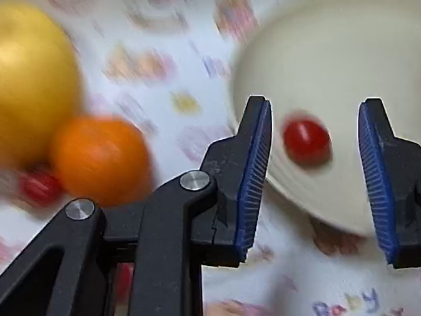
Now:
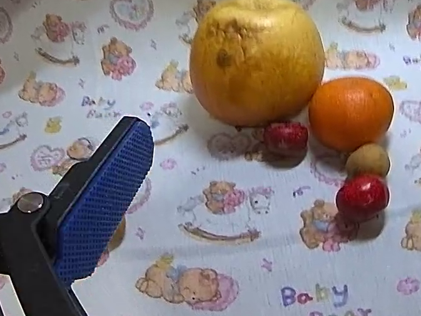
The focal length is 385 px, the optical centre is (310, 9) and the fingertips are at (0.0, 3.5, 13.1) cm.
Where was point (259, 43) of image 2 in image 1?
out of view
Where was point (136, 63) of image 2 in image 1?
out of view
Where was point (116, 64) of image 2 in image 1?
out of view
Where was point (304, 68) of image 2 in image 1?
[36, 115]
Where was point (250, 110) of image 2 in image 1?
out of view
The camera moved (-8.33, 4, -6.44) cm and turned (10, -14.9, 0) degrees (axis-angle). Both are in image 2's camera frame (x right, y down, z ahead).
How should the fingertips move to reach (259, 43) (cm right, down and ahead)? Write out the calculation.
Match in image 1: out of view, so can't triangulate
Estimated depth ≈ 21.2 cm
Right of the camera = (x - centre x) × depth / focal length = (259 - 310) × 21.2 / 385 = -2.8 cm
Down from the camera = (y - centre y) × depth / focal length = (43 - 9) × 21.2 / 385 = 1.9 cm
From the fingertips = (right, down, depth) - fingertips = (-2.8, 1.9, 21.2) - (0.0, 3.5, 13.1) = (-2.8, -1.6, 8.1) cm
Would the fingertips close on that exact spot? no
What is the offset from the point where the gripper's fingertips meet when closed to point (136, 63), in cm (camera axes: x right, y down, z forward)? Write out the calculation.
Match in image 1: out of view, so can't triangulate
Estimated depth ≈ 28.7 cm
Right of the camera ≈ -14.1 cm
Down from the camera ≈ 4.3 cm
From the fingertips = (right, down, depth) - fingertips = (-14.1, 4.3, 28.7) - (0.0, 3.5, 13.1) = (-14.1, 0.8, 15.6) cm
Would the fingertips close on that exact spot? no
